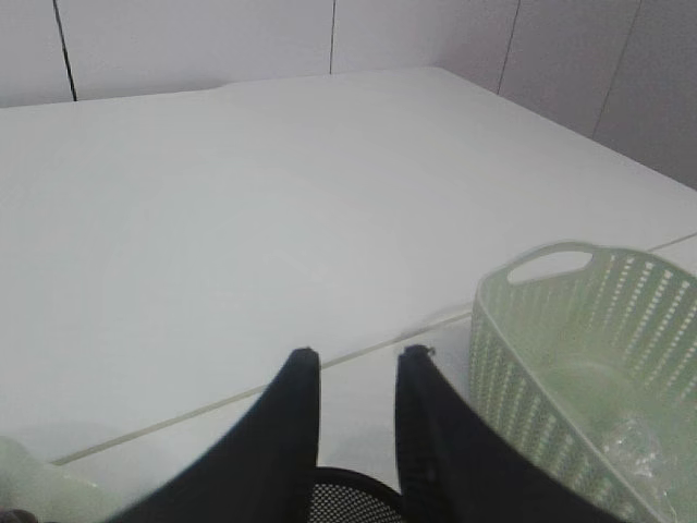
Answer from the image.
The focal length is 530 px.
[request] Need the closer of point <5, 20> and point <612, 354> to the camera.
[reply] Point <612, 354>.
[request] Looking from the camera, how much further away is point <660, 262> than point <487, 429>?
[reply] About 26.6 centimeters.
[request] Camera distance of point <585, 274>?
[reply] About 36.3 centimeters.
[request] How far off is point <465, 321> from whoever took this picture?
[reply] About 42.5 centimeters.
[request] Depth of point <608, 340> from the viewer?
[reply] About 38.4 centimeters.
